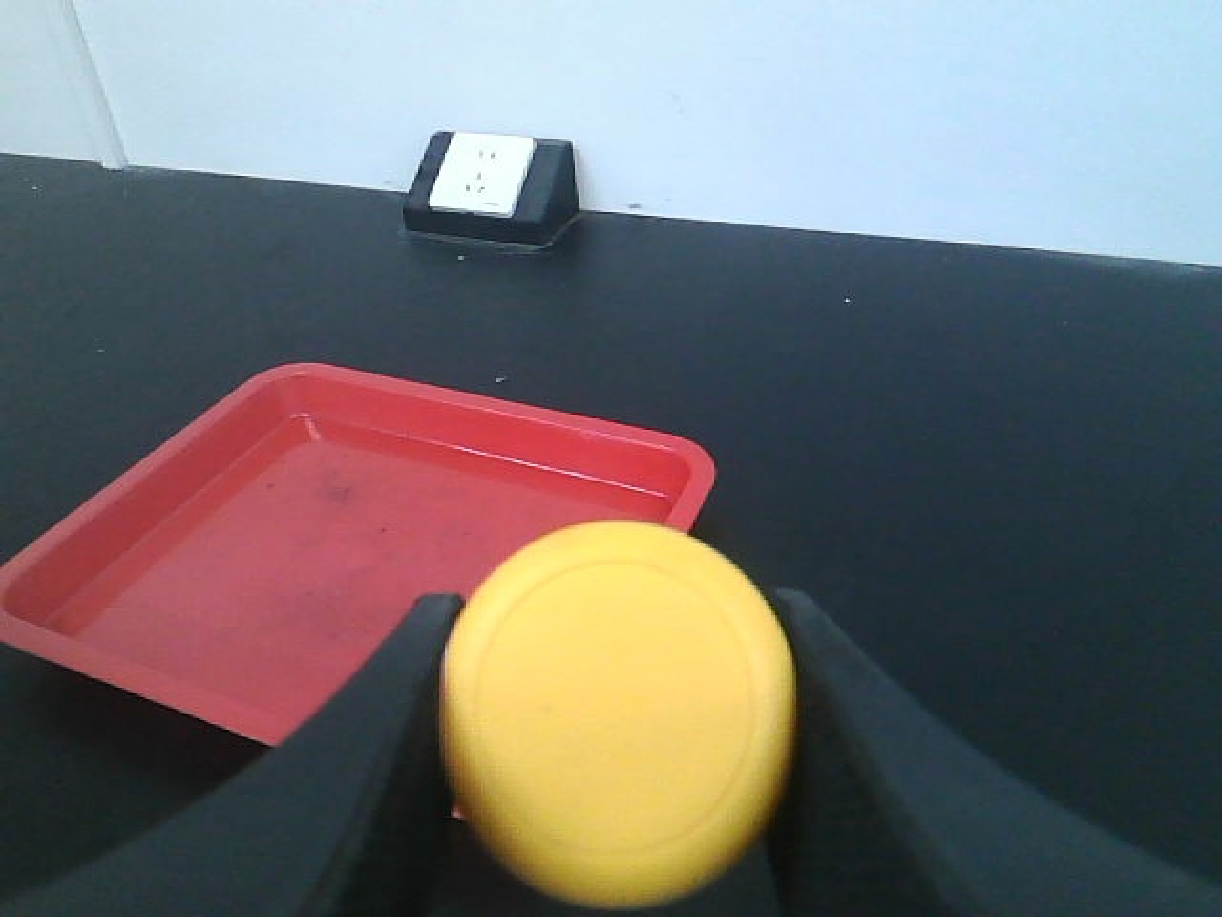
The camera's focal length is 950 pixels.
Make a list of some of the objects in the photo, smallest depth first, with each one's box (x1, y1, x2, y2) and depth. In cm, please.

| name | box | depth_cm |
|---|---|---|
| red tray | [0, 365, 714, 743] | 53.4 |
| black power outlet box | [403, 132, 579, 246] | 87.0 |

